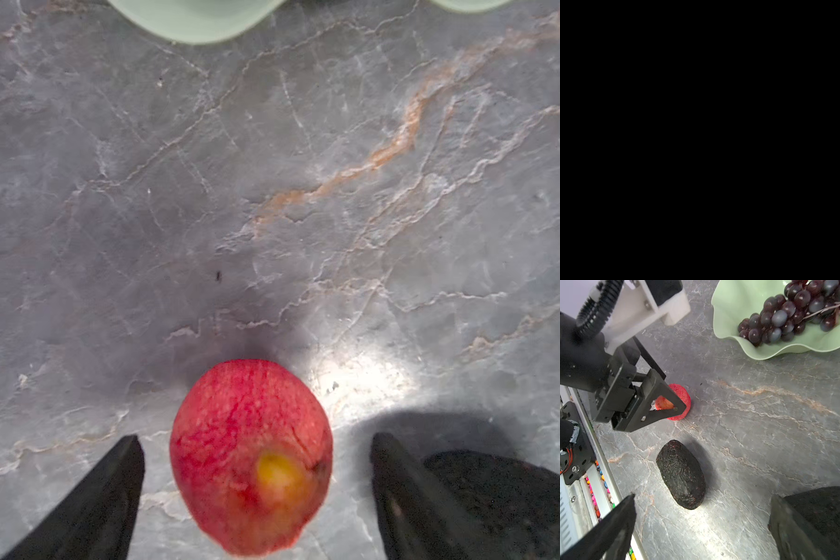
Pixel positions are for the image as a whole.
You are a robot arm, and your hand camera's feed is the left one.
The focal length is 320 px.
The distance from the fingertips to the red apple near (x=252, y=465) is 4 mm.
